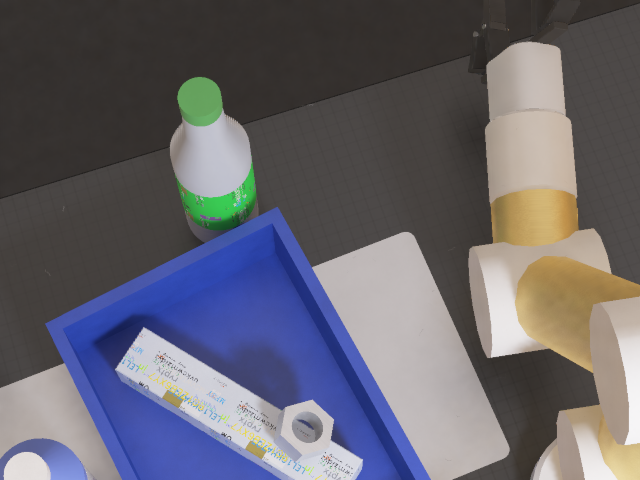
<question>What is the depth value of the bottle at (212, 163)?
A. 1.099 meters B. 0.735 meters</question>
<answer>A. 1.099 meters</answer>
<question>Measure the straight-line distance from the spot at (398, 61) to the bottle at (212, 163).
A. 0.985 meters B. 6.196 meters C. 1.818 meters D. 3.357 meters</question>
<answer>A. 0.985 meters</answer>
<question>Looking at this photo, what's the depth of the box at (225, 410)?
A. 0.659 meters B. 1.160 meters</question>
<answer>B. 1.160 meters</answer>
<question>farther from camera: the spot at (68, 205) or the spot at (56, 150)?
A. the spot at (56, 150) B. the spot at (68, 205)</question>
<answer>A. the spot at (56, 150)</answer>
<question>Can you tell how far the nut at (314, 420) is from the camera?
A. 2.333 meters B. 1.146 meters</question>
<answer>B. 1.146 meters</answer>
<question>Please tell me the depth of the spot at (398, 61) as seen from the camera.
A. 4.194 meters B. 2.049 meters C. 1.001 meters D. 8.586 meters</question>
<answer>B. 2.049 meters</answer>
